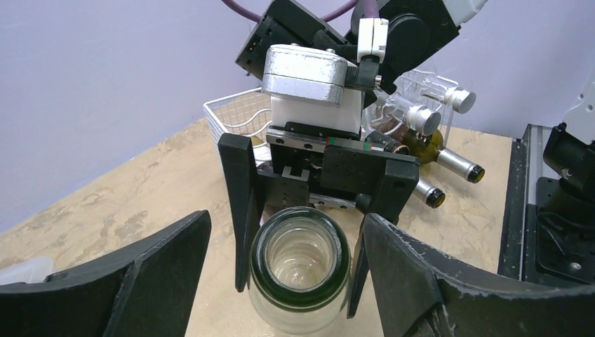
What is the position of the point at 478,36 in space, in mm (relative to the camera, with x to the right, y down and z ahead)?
(356, -267, 602)

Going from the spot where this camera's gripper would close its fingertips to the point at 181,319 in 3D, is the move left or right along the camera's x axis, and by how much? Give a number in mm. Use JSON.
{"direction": "left", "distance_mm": 38}

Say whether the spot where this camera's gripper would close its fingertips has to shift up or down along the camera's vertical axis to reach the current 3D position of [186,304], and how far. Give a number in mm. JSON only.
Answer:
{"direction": "down", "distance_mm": 28}

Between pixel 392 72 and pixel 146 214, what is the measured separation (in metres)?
0.459

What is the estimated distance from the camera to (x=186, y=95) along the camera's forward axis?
2.498 ft

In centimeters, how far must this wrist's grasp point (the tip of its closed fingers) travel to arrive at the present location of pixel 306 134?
7.8

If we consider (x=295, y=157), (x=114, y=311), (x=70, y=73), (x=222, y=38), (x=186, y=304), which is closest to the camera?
(x=114, y=311)

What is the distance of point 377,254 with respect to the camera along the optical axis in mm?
121

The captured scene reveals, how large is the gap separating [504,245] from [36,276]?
611 mm

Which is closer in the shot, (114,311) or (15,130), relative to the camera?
(114,311)

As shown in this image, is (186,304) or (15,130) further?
(15,130)

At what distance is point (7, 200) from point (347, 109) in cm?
62.5

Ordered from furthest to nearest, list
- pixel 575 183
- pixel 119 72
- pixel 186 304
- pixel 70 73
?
pixel 119 72, pixel 70 73, pixel 575 183, pixel 186 304

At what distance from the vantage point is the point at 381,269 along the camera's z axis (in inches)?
4.58

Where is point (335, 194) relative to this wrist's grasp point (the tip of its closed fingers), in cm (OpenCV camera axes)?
(3.7, -0.3, 11.6)

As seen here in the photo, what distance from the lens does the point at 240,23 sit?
0.855 metres

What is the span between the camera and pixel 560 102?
0.590 metres

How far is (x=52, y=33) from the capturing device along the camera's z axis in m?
0.509

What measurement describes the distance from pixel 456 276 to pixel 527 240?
0.437 metres

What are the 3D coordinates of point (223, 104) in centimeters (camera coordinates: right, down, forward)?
(-13.2, -11.0, 51.4)

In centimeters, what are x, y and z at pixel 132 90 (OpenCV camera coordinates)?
(-36.2, -17.0, 64.3)

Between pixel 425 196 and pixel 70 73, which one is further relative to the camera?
pixel 70 73

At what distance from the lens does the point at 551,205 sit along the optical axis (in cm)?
41.5

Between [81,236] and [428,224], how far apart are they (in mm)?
545

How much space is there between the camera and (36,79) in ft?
1.660

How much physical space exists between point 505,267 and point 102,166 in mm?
730

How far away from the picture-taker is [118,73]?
0.614 metres
